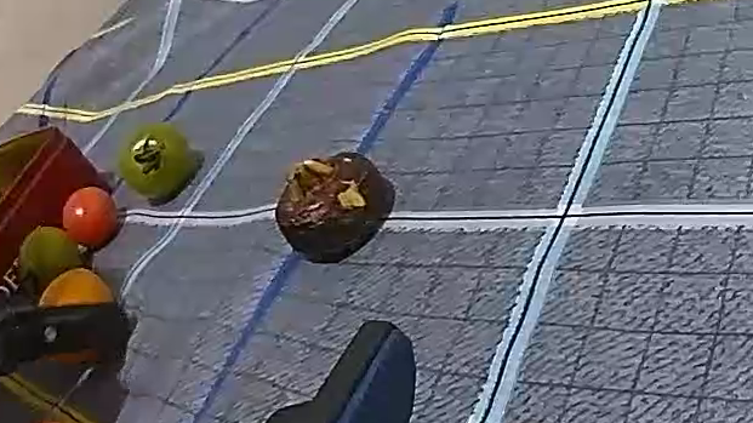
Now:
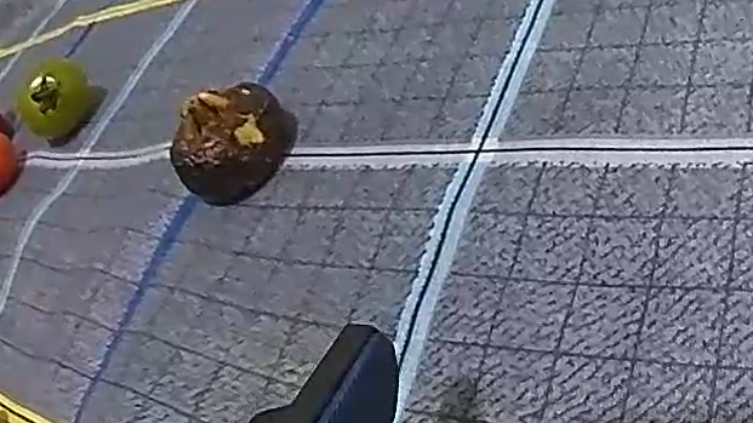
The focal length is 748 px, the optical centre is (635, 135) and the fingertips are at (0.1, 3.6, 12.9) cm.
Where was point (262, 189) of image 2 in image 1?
[362, 249]
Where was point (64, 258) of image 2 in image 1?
[168, 307]
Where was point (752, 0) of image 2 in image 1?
out of view
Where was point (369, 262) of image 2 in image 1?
[463, 314]
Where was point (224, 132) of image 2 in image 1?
[328, 196]
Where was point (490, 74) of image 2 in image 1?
[574, 146]
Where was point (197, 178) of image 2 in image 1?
[301, 237]
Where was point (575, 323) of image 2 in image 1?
[649, 365]
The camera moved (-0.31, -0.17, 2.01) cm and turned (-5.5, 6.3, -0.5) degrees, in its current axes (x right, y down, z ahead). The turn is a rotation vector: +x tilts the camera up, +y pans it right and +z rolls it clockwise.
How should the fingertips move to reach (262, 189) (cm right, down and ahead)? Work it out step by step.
In image 1: (362, 249)
Lens distortion: too large to triangulate
Estimated depth ≈ 20.3 cm
Right of the camera ≈ -11.1 cm
Down from the camera ≈ 1.6 cm
Offset = (right, down, depth) - fingertips = (-11.1, 1.6, 20.3) - (0.1, 3.6, 12.9) = (-11.2, -2.0, 7.4) cm
If I closed now, would that point be between the fingertips? no
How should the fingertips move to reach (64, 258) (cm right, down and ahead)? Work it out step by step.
In image 1: (168, 307)
Lens distortion: too large to triangulate
Estimated depth ≈ 20.8 cm
Right of the camera ≈ -20.5 cm
Down from the camera ≈ 4.4 cm
Offset = (right, down, depth) - fingertips = (-20.5, 4.4, 20.8) - (0.1, 3.6, 12.9) = (-20.6, 0.8, 7.9) cm
If I closed now, would that point be between the fingertips? no
